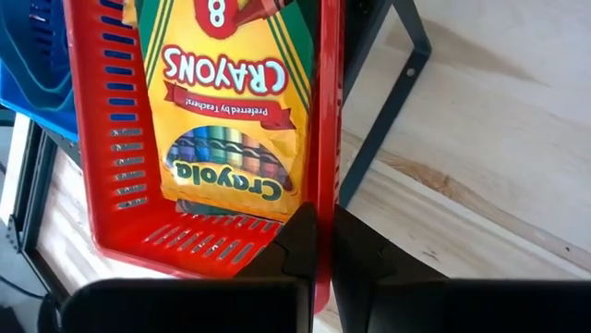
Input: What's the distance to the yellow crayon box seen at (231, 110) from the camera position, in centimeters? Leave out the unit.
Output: 13.2
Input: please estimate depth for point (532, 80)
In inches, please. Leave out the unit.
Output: 8.4
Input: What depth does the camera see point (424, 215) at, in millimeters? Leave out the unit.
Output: 254
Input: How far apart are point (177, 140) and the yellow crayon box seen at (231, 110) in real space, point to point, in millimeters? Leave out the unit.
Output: 35
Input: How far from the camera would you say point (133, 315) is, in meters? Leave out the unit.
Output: 0.036
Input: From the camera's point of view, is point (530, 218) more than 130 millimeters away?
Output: Yes.
